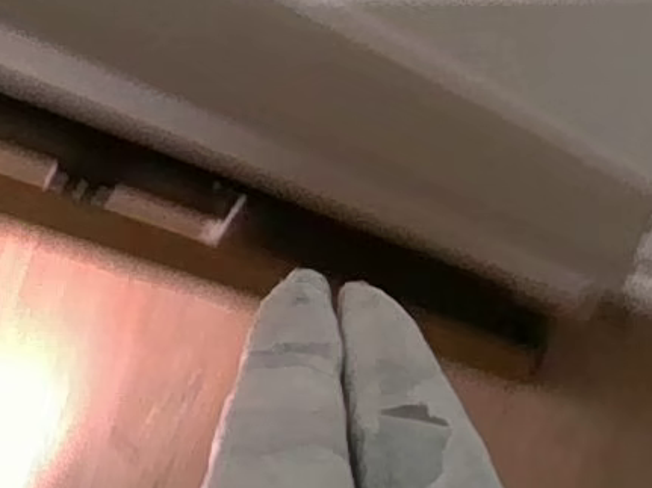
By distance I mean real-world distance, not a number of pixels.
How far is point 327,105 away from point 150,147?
0.540ft

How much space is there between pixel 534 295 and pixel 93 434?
3.644ft

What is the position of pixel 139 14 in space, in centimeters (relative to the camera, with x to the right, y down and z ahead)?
(-12.5, -15.1, 66.1)

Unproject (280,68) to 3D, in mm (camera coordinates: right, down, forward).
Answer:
(-35, -125, 726)

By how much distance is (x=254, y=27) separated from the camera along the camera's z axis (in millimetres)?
706

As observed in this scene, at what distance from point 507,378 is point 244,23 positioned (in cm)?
56.6

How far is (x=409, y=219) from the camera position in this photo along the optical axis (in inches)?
33.91

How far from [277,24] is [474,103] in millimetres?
196

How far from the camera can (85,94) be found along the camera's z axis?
662 mm

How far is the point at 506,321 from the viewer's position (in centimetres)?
111.4

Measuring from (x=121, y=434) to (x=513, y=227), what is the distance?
45.37 inches

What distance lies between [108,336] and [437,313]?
1.11m

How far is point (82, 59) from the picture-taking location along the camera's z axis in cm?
64.4

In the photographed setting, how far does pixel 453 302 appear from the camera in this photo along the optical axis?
3.523 feet

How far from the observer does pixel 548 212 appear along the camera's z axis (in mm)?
905

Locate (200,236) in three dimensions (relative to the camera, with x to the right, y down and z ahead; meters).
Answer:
(-0.112, -0.005, 0.861)

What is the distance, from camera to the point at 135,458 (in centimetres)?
176.2

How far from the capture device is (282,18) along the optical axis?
0.72m
